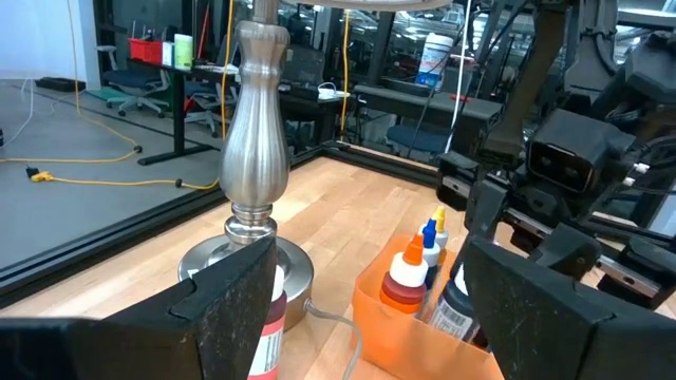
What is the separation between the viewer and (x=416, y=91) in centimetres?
116.6

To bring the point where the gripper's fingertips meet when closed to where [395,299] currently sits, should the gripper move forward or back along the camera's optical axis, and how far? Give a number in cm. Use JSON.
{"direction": "forward", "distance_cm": 17.2}

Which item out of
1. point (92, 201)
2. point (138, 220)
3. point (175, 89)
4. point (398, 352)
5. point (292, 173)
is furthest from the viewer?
point (175, 89)

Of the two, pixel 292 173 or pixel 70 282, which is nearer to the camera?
pixel 70 282

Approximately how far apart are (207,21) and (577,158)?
10.109 feet

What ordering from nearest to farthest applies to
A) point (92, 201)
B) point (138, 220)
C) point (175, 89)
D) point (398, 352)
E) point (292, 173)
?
point (398, 352)
point (138, 220)
point (292, 173)
point (92, 201)
point (175, 89)

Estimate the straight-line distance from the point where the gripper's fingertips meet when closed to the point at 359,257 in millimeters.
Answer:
345

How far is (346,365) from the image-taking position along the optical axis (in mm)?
287

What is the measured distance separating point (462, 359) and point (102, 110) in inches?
182.12

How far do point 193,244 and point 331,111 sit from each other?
2.00 meters

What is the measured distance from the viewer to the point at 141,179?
2.51 meters

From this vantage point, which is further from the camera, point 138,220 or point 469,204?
point 138,220

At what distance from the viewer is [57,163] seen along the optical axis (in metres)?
2.50

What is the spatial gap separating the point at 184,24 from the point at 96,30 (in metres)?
1.09

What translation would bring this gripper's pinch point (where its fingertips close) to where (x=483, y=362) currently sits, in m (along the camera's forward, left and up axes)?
(0.134, -0.092, -0.102)

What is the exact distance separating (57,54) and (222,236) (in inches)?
185.54

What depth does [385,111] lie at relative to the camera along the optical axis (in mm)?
1160

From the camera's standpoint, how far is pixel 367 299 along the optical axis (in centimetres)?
27.7

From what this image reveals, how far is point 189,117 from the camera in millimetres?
3860

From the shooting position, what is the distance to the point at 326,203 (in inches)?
23.23

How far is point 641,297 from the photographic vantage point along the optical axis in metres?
0.23

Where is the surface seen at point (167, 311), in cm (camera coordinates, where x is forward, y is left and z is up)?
(6.1, 3.1, -2.1)

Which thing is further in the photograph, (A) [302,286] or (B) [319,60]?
(B) [319,60]

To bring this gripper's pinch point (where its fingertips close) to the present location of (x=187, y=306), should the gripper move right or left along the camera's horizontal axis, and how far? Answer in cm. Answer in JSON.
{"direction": "left", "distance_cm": 3.8}

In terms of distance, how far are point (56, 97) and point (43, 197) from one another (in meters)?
2.65

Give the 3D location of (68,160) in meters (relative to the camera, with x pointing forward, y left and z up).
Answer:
(2.571, 2.073, 0.251)

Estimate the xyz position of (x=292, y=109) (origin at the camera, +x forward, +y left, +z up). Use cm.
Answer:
(228.8, 32.7, 56.7)
